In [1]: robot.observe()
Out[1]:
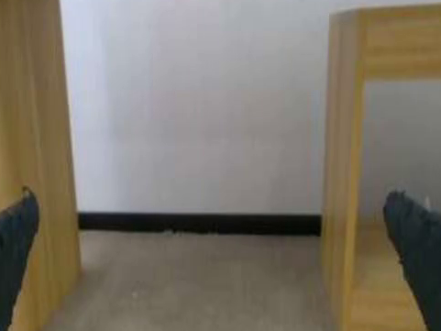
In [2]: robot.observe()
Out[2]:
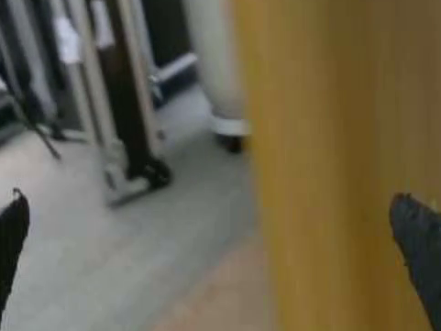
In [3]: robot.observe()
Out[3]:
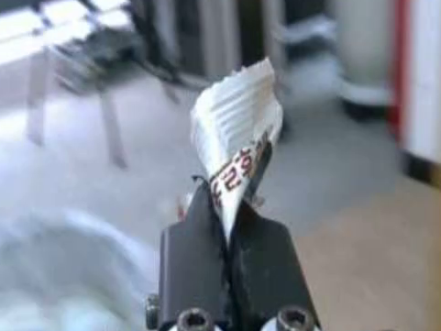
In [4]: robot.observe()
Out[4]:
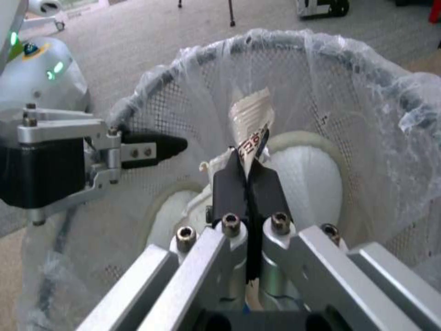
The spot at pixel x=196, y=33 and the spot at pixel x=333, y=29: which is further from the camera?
the spot at pixel x=196, y=33
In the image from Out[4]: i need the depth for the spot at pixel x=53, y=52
0.82 metres
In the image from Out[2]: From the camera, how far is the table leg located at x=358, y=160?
0.40 metres
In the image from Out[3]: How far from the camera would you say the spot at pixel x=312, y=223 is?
1.04 metres
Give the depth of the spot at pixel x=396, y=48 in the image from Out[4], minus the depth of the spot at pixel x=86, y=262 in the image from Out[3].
0.47 metres
